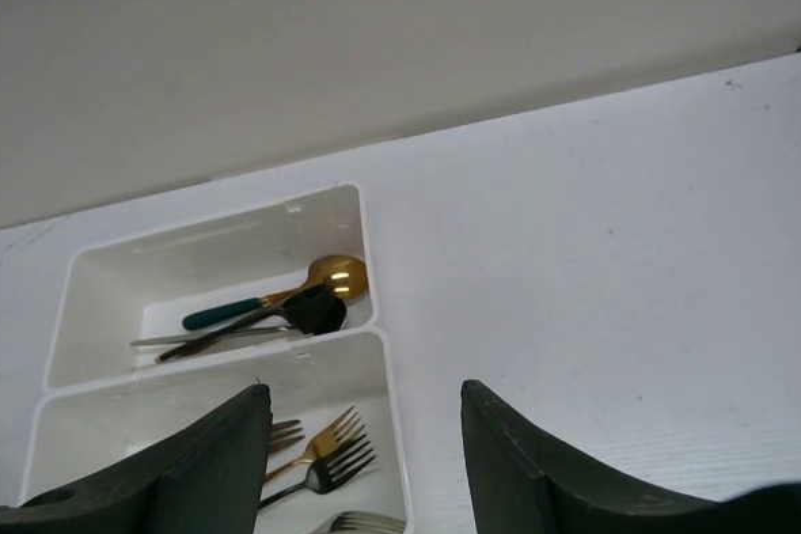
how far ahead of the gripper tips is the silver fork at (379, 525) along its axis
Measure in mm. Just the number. 54
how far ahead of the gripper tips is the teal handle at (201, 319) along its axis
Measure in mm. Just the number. 244
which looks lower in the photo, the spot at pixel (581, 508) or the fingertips the spot at pixel (581, 508)
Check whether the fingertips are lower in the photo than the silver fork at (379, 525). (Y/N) N
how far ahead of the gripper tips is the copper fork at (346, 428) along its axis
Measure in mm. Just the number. 127
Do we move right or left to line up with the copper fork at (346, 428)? left
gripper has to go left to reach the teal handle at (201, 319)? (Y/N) Y
